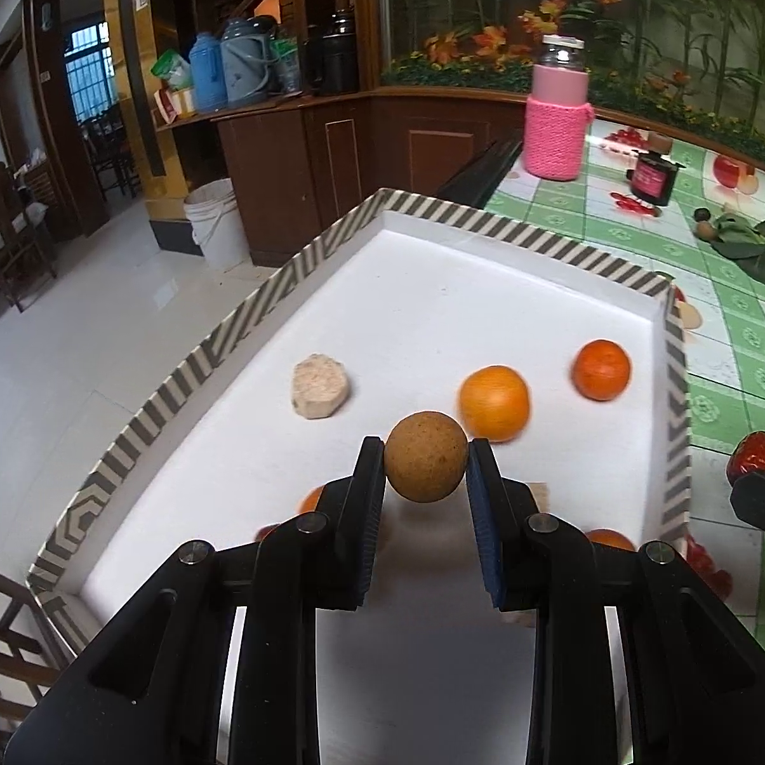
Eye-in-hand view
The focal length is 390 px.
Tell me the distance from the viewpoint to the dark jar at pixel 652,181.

39.0 cm

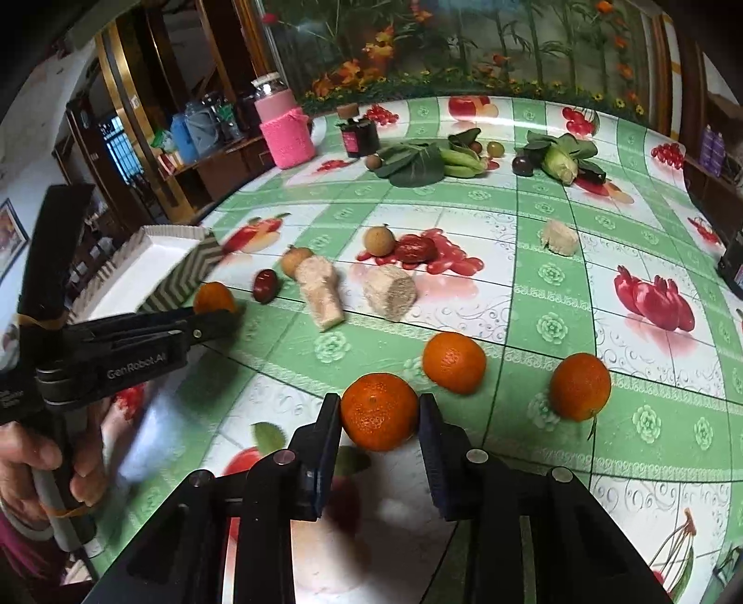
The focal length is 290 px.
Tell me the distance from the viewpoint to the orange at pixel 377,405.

10.5 cm

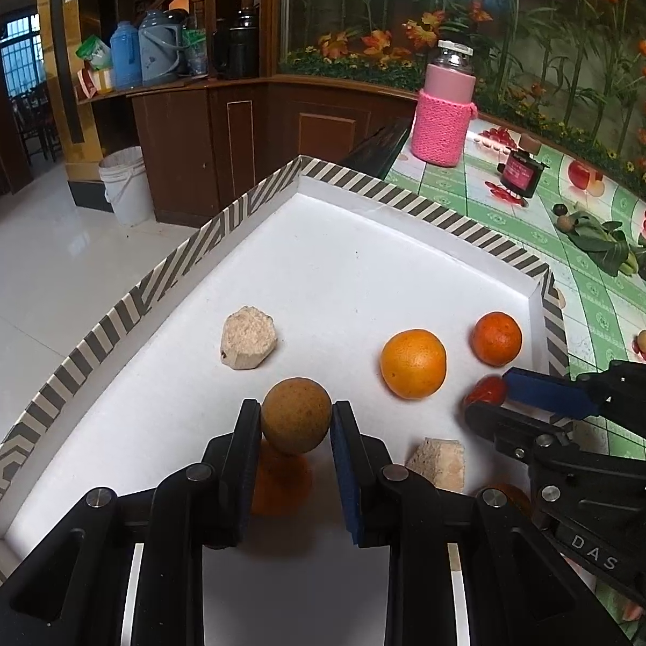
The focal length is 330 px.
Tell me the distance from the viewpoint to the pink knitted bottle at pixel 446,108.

32.5 cm

